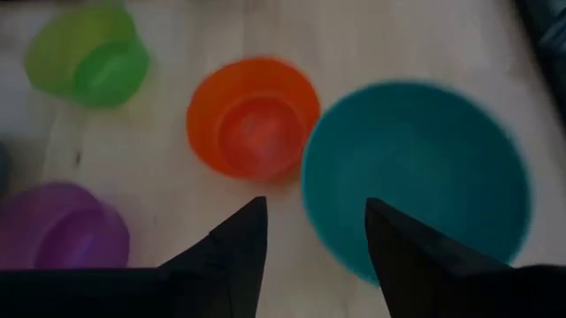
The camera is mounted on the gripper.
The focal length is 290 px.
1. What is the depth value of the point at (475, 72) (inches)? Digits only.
11.4
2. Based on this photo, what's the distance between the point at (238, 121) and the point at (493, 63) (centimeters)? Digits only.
26.9
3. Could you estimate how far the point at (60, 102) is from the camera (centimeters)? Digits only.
32.9
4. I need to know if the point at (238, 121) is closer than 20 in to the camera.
Yep.
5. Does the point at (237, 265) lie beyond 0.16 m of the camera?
Nope.
